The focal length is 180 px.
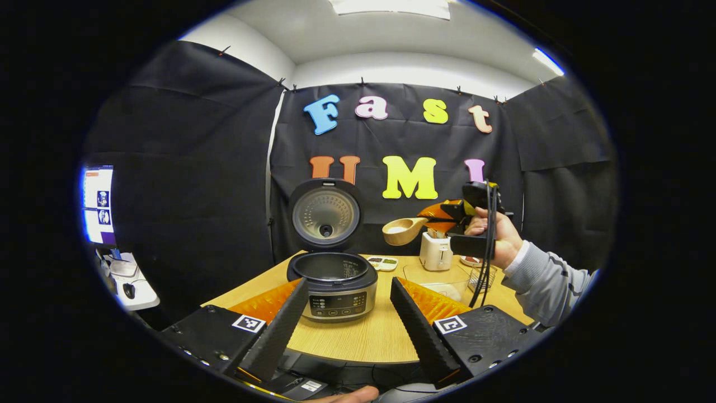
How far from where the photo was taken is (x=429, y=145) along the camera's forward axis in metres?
1.03

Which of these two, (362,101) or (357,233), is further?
(362,101)

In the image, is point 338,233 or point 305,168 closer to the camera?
point 338,233

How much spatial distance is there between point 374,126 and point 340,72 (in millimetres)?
745

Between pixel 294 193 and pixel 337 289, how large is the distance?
0.986 feet

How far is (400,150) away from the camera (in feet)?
3.48

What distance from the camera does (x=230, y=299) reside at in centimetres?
34.8

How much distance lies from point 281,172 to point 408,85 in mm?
1170

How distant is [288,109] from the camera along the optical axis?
1.10 metres

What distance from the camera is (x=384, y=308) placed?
1.418ft

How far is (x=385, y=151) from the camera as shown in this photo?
107.0 centimetres

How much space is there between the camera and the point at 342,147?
109.3 cm

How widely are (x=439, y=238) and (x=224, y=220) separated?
1155mm

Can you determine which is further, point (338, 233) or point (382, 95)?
point (382, 95)

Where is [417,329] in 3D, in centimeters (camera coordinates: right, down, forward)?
(3.5, 8.3, 7.5)

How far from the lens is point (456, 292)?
0.42m

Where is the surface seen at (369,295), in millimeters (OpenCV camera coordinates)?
(29, 247, 371)
